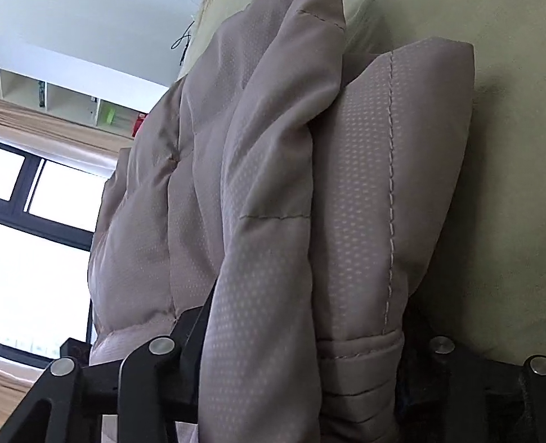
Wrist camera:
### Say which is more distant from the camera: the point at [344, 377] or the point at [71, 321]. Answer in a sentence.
Of the two, the point at [344, 377] and the point at [71, 321], the farther is the point at [71, 321].

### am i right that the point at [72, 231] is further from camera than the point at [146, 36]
yes

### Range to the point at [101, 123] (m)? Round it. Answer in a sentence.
The photo places the point at [101, 123] at a depth of 2.6 m.

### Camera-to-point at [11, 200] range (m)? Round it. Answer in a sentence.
The z-distance from the camera to the point at [11, 200] is 2.3 m.

